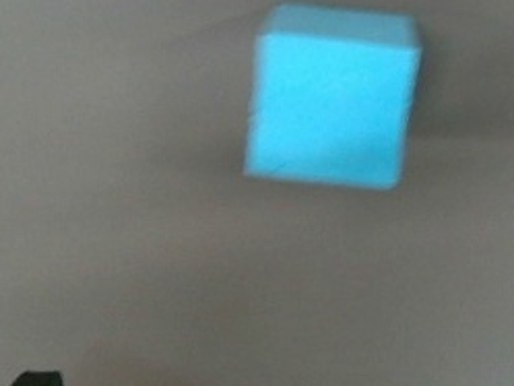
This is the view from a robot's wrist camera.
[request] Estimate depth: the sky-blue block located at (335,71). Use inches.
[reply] That's 12.4 inches.
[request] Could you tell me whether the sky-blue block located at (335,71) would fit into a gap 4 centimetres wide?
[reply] No.
